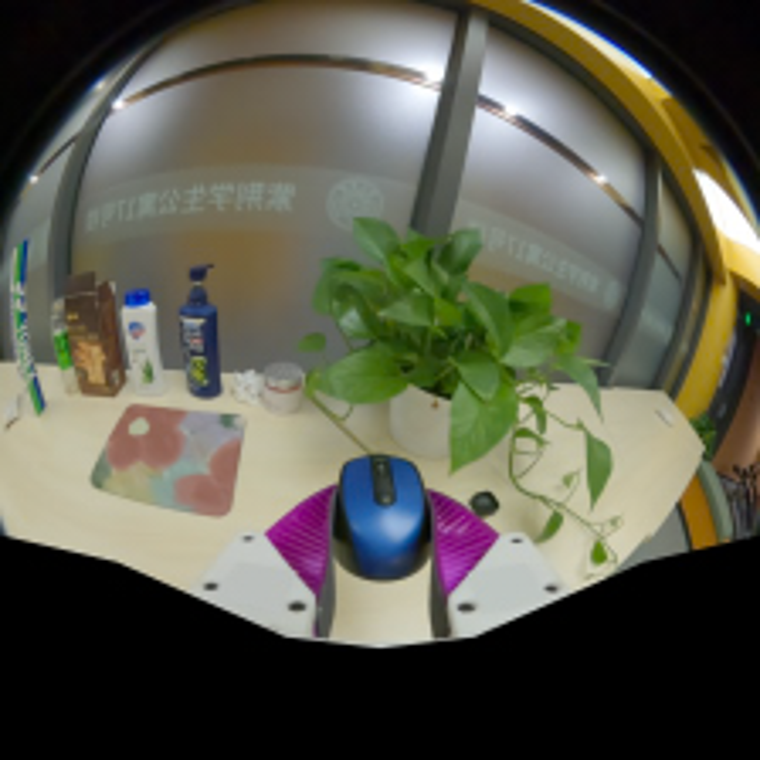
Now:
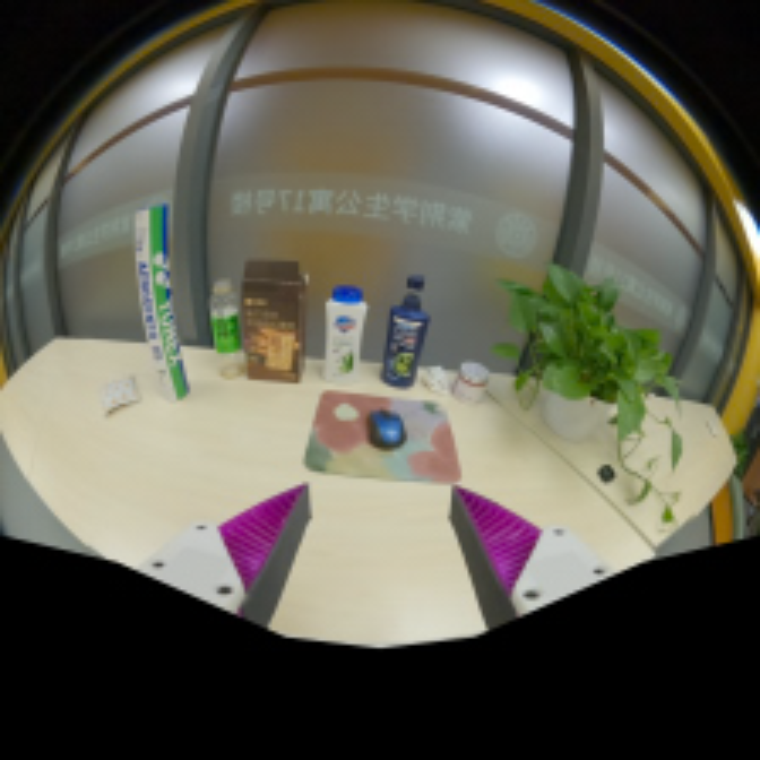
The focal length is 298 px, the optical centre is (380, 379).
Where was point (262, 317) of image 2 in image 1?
[77, 331]
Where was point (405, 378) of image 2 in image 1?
[205, 386]
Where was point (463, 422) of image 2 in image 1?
[262, 438]
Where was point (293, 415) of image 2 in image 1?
[98, 430]
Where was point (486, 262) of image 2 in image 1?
[317, 242]
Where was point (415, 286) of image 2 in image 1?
[199, 277]
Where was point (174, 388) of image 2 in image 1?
[32, 405]
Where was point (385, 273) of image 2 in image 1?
hidden
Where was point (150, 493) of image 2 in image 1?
out of view
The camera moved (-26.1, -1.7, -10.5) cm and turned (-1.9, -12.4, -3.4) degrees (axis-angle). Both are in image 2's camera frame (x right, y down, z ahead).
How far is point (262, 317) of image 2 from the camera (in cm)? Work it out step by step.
Same point in image 1: (77, 331)
Lens distortion: too large to triangulate
Estimated depth ~ 52.5 cm
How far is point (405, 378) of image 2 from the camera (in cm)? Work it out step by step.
Same point in image 1: (205, 386)
Lens distortion: too large to triangulate
Estimated depth ~ 63.2 cm
